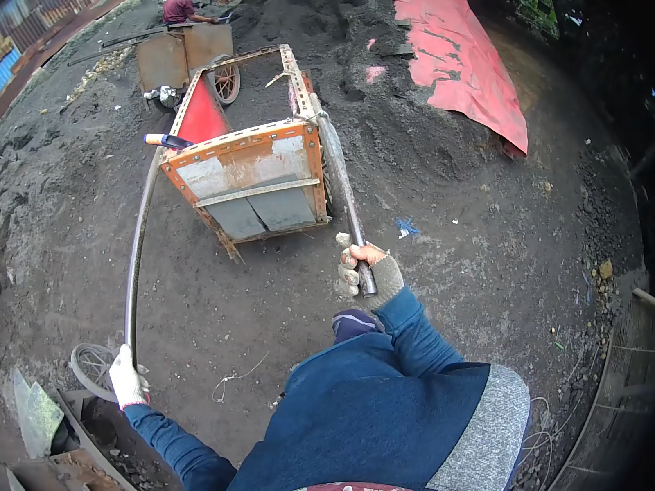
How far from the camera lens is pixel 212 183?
2.574 feet

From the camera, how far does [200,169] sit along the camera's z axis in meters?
0.713

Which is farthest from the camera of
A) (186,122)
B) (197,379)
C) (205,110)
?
(197,379)

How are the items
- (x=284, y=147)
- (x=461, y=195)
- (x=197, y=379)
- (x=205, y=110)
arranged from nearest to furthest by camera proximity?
(x=284, y=147) < (x=205, y=110) < (x=197, y=379) < (x=461, y=195)

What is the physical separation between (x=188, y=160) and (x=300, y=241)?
0.916 meters

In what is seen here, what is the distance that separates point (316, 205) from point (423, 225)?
835mm

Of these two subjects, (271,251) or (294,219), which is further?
(271,251)

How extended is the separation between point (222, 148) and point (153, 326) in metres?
1.341

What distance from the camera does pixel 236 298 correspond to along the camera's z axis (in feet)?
4.601

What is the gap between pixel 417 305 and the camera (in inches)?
15.50

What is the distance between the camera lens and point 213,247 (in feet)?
4.913

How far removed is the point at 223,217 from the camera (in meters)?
0.984

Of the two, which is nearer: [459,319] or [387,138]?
[459,319]

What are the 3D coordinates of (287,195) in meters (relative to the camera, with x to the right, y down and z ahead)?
(-0.152, -0.190, 0.944)

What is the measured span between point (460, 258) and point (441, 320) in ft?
1.348

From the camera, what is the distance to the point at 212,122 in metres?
1.146

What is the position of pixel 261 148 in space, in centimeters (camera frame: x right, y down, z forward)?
(-19.5, -29.6, 70.7)

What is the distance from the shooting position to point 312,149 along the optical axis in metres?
0.746

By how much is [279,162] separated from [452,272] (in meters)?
1.213

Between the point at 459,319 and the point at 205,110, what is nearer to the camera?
the point at 205,110

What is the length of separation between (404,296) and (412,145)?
5.185 feet

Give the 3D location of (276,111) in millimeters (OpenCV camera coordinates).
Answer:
(-424, -1183, 1961)

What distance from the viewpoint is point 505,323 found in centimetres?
125.0
